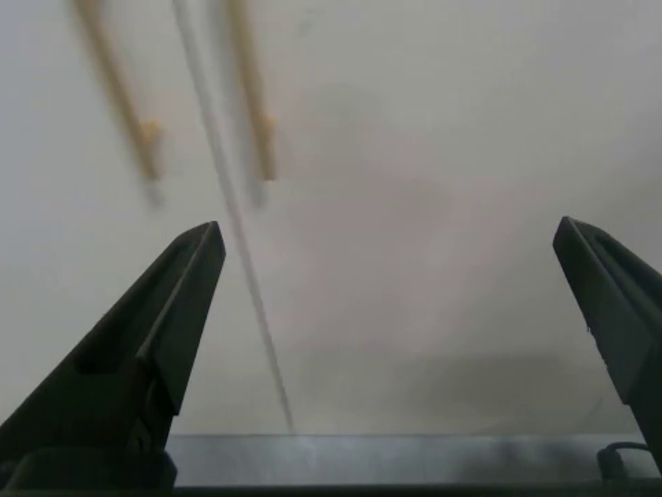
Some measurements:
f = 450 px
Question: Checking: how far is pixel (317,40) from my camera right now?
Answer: The camera is 0.246 metres from pixel (317,40).

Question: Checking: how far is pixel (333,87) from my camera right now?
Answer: The camera is 0.264 metres from pixel (333,87).

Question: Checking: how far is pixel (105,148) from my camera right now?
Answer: The camera is 0.304 metres from pixel (105,148).

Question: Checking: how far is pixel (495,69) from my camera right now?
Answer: The camera is 0.250 metres from pixel (495,69).

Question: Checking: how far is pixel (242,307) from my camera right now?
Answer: The camera is 0.417 metres from pixel (242,307).

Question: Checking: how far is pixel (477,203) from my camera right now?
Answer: The camera is 0.317 metres from pixel (477,203).

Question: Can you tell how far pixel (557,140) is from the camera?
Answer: Maybe 0.278 metres.

